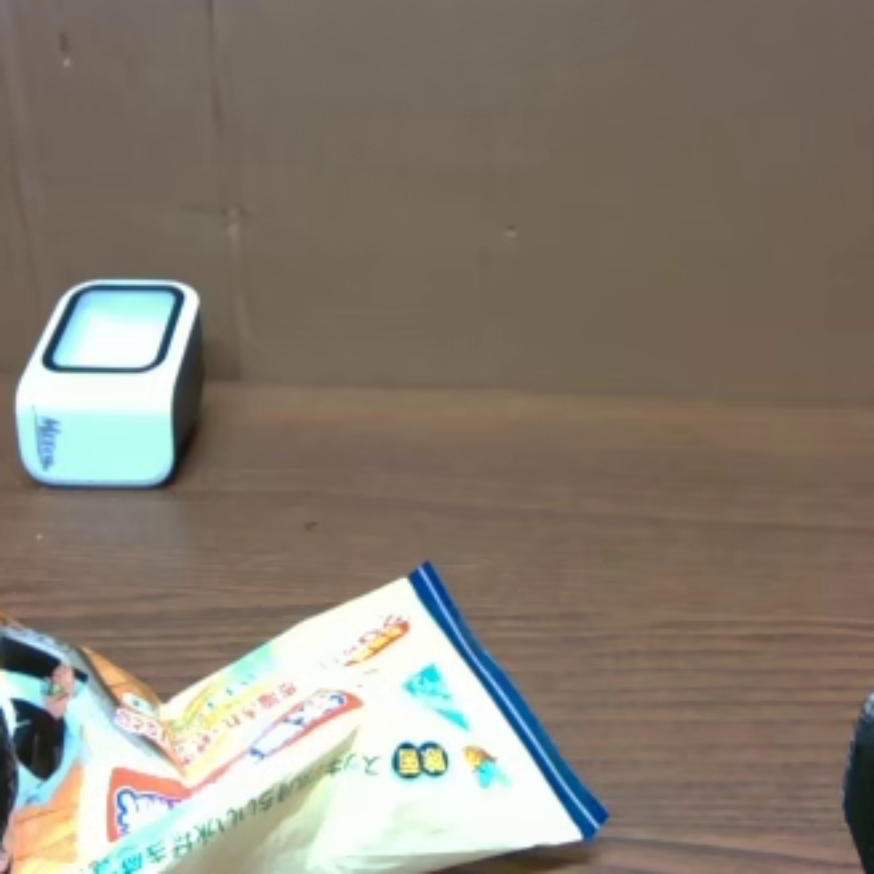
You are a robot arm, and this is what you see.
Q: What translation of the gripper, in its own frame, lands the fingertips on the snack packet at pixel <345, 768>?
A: Left: 1 in, down: 5 in, forward: 5 in
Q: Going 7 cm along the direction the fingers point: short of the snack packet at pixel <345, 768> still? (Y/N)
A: Y
